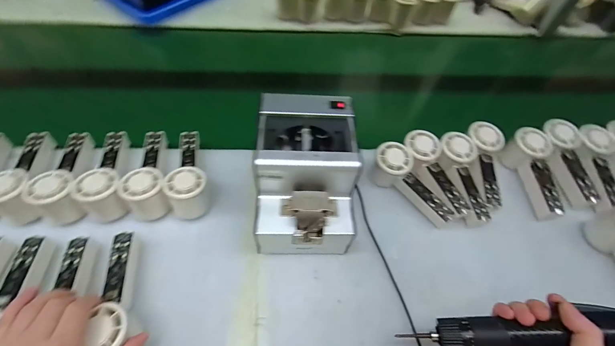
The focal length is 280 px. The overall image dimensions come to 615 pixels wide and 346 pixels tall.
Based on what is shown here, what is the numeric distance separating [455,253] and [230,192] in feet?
1.176

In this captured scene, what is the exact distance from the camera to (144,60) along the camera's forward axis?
848 millimetres

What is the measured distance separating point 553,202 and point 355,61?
610 millimetres

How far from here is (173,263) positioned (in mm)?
393

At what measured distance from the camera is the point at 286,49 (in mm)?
856

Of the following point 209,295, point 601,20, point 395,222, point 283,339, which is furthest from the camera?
point 601,20

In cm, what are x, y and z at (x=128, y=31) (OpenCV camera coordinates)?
(-48.8, -38.4, 77.7)

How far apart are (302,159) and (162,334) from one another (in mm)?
282

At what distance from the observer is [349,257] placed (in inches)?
16.02

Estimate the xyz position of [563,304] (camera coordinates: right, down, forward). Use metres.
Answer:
(0.243, 0.124, 0.270)

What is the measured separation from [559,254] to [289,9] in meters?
0.777

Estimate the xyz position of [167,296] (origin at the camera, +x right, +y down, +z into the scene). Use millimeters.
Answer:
(-184, 162, 375)

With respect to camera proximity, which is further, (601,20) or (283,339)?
(601,20)

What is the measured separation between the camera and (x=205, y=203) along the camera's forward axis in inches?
17.09

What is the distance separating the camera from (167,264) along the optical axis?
388 millimetres

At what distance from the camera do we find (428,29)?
763 mm

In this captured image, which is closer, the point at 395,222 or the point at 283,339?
the point at 283,339

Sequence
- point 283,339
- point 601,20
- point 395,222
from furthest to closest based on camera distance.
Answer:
1. point 601,20
2. point 395,222
3. point 283,339

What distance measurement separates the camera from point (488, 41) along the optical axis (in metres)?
0.888

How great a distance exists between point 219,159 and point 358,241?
0.254 metres

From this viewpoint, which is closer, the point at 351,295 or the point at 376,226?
the point at 351,295

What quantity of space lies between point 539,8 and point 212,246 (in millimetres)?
1036

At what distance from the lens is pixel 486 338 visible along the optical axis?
0.918ft
